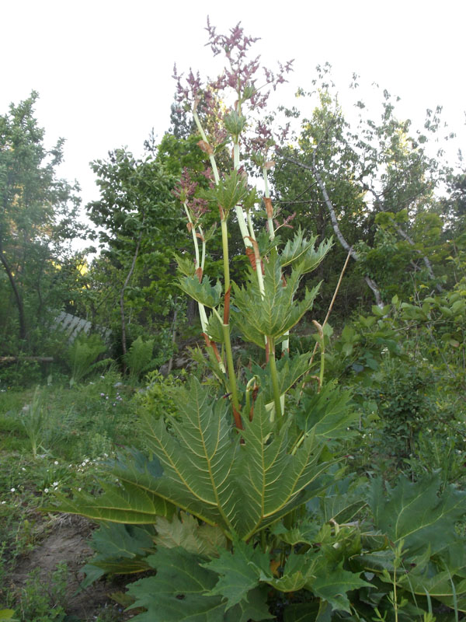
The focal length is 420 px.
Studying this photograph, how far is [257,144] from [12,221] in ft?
22.6

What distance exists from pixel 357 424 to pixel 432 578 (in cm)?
177

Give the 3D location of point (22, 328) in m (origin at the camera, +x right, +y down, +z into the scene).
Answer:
(-3.44, 0.29, 6.85)

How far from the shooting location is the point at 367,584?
0.89 m

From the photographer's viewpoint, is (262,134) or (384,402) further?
(384,402)

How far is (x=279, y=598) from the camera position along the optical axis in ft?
3.97

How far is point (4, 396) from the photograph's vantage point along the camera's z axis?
191 inches

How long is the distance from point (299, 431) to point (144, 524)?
0.56 metres

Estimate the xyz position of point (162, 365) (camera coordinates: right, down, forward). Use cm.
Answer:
(-128, 100, 762)

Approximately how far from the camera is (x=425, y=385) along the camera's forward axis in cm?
265

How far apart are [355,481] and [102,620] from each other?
986mm

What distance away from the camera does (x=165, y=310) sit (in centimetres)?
816

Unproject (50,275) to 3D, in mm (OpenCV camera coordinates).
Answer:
(-3309, -642, 7598)

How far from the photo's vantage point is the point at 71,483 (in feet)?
8.38

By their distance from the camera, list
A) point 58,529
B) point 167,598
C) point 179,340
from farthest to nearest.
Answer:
point 179,340 → point 58,529 → point 167,598

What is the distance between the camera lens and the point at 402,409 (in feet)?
8.48

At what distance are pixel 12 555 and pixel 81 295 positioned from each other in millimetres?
6043

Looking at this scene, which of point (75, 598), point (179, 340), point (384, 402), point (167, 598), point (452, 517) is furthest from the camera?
point (179, 340)

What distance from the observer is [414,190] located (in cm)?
1332

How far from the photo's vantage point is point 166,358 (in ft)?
23.4

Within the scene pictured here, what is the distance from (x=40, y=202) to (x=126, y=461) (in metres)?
7.62

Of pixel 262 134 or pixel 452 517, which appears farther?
pixel 262 134
